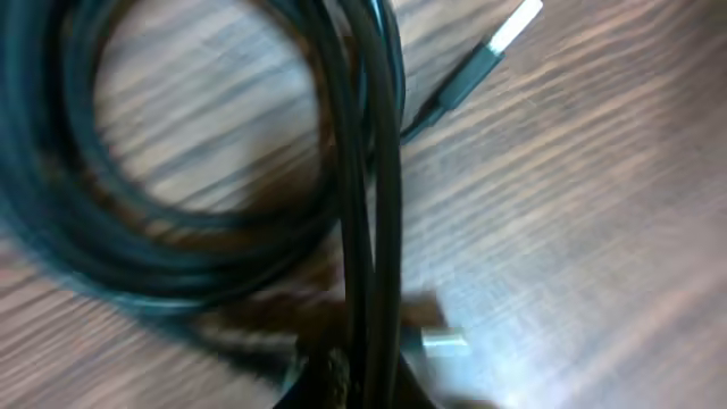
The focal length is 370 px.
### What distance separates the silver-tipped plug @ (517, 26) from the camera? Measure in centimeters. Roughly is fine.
approx. 11 cm

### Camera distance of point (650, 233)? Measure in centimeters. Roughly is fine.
approx. 12 cm

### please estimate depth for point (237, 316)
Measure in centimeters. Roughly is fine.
approx. 11 cm

